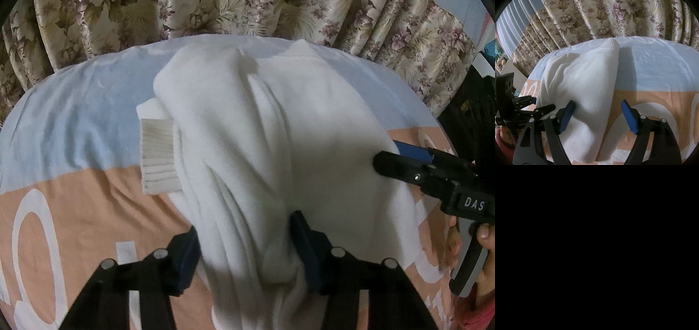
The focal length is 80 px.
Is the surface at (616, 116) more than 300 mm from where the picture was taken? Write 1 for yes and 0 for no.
0

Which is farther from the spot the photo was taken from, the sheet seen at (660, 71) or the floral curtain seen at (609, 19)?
The floral curtain sits farther back.

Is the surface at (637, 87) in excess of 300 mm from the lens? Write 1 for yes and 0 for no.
0

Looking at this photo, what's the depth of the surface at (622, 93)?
Depth: 153 mm.

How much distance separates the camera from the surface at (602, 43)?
Estimated at 289 mm.

